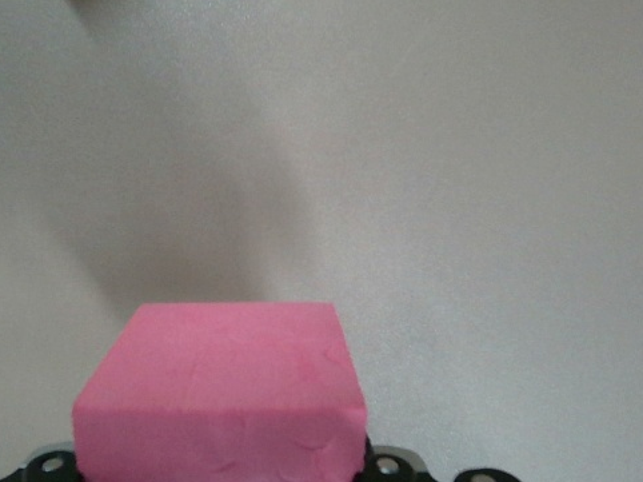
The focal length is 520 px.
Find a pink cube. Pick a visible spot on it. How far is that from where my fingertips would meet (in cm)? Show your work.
Where the fingertips would meet: pixel (233, 435), depth ≈ 16.4 cm
Pink cube: pixel (218, 419), depth ≈ 10.4 cm
Ahead = object depth − fingertip depth = 10.4 − 16.4 = -6.0 cm
Right of the fingertips ≈ 0.1 cm
Down from the fingertips ≈ -2.6 cm
Total distance = √(ahead² + right² + down²) = √((-6.0)² + 0.1² + (-2.6)²) = 6.5 cm
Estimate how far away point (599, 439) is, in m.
0.241
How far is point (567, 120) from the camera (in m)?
0.219
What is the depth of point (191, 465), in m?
0.106
